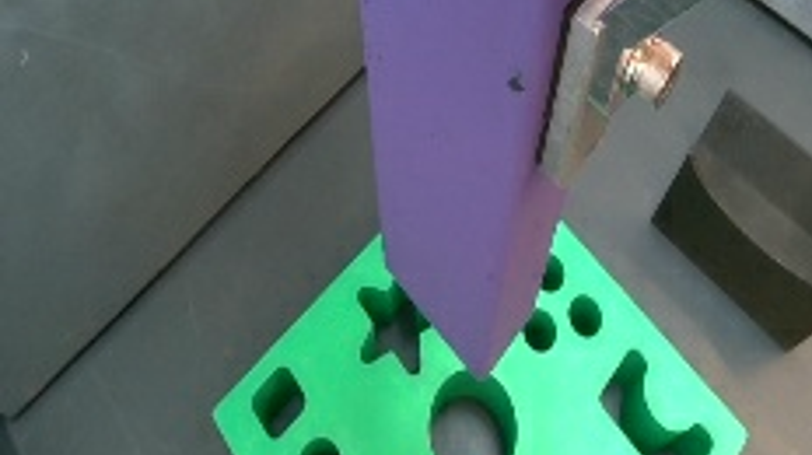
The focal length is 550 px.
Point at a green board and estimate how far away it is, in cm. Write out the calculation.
Pixel: (334, 400)
Endpoints: (215, 416), (733, 416)
Size in pixels = 733 − 215 = 518 px
Actual size ≈ 30.8 cm
Distance = focal length × actual size ÷ size in pixels = 550 × 30.8 ÷ 518 = 32.7 cm
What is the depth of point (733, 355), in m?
0.394
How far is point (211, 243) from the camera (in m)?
0.419
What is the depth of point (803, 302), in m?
0.362
